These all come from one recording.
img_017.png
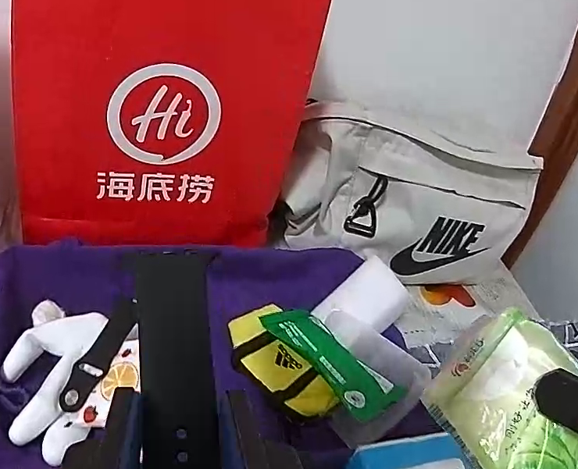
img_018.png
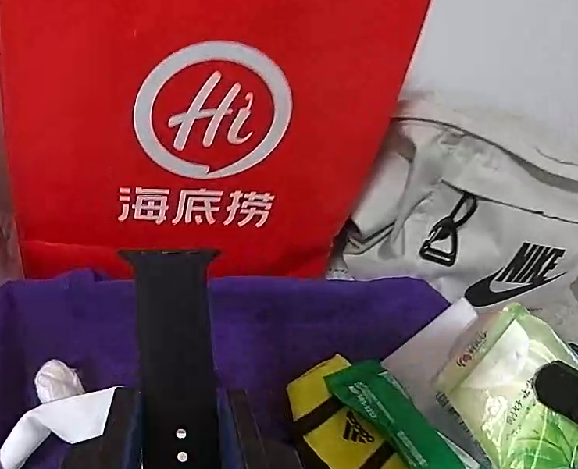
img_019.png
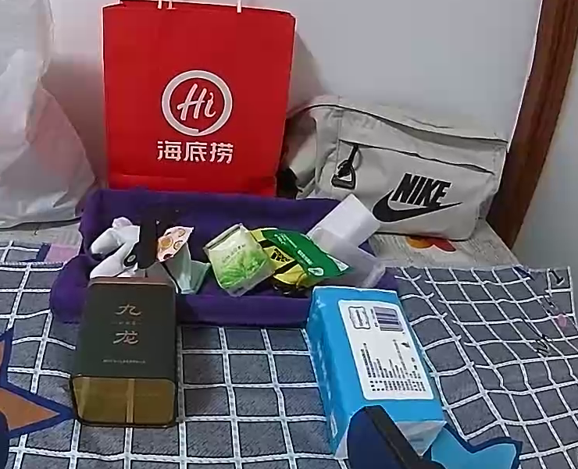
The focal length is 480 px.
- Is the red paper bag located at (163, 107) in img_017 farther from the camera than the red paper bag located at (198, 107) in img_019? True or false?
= False.
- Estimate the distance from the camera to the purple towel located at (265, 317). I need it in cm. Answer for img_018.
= 34.3
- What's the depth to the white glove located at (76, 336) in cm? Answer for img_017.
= 29.5
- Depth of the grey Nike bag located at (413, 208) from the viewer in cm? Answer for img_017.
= 47.8
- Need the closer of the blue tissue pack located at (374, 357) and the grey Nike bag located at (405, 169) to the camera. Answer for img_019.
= blue tissue pack
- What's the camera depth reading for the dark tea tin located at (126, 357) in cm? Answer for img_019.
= 32.9
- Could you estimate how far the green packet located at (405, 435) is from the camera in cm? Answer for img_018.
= 27.7
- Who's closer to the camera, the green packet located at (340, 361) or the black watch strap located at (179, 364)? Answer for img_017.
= black watch strap
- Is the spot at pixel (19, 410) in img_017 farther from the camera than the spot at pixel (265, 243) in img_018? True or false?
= False.
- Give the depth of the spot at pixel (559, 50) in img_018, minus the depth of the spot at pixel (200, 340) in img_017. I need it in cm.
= 32.8
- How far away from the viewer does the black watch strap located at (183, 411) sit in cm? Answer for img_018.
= 11.7
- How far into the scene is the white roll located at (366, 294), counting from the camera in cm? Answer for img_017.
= 40.5
